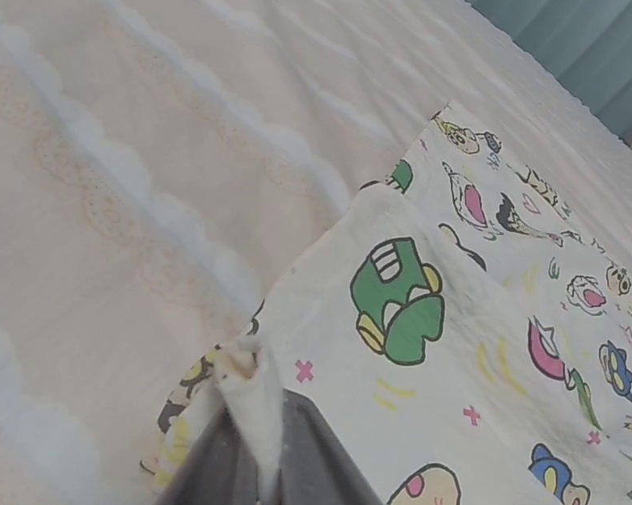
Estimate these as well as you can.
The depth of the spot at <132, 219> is 133 mm.
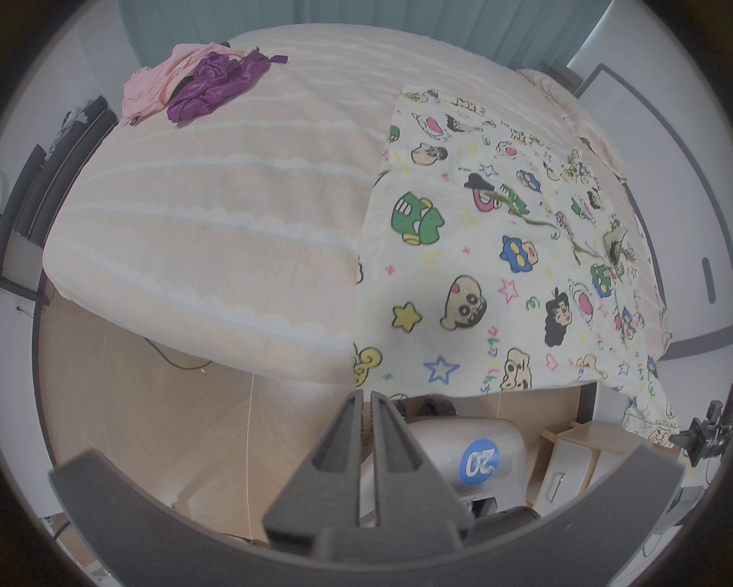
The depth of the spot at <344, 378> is 152 mm.
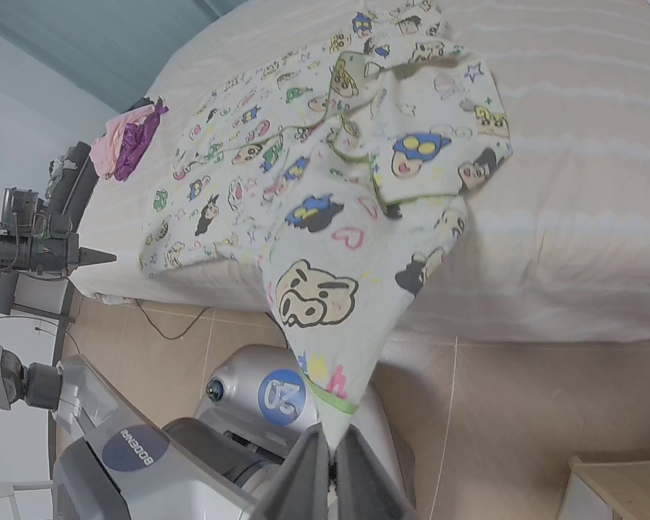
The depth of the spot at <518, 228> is 190 mm.
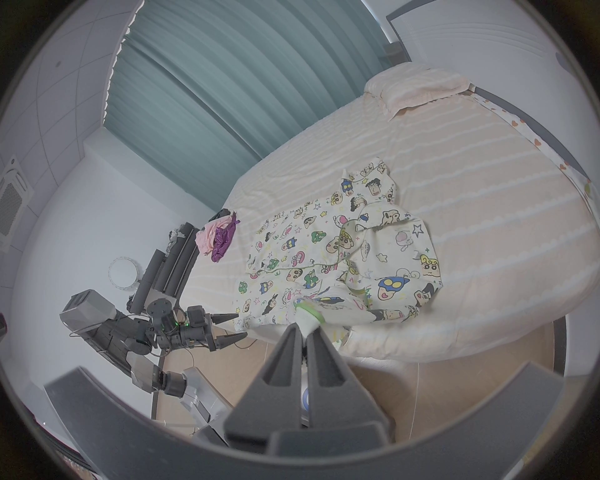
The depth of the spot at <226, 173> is 2060 mm.
